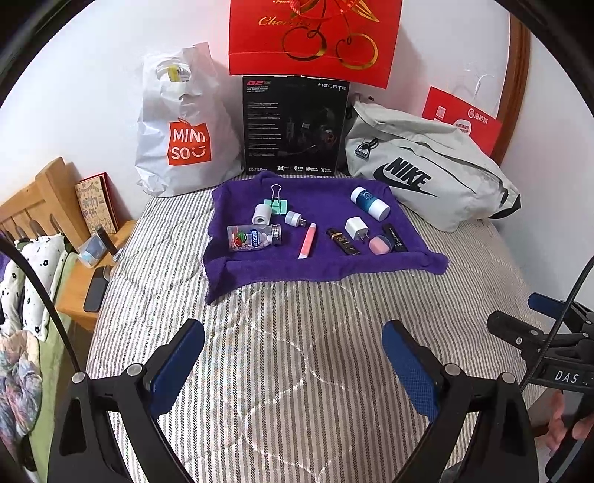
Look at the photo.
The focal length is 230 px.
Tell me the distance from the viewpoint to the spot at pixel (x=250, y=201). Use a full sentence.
In camera coordinates, the spot at pixel (x=250, y=201) has a depth of 0.423 meters.
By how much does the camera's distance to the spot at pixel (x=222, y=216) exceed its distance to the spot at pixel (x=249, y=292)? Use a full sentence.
Measured from the camera, the spot at pixel (x=222, y=216) sits behind the spot at pixel (x=249, y=292) by 0.053 meters.
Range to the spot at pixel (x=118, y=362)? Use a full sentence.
The estimated depth of the spot at pixel (x=118, y=362) from the camera is 0.220 meters.
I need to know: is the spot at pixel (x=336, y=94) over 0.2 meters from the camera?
Yep.
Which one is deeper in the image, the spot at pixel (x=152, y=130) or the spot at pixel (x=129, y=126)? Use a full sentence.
Out of the spot at pixel (x=129, y=126) and the spot at pixel (x=152, y=130), the one further from the camera is the spot at pixel (x=129, y=126).
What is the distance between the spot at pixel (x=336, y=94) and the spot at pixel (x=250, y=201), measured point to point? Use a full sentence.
The straight-line distance between the spot at pixel (x=336, y=94) and the spot at pixel (x=250, y=201) is 0.279 meters.
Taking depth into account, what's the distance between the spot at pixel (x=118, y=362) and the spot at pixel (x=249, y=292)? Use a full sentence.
The distance from the spot at pixel (x=118, y=362) to the spot at pixel (x=249, y=292) is 0.222 meters.
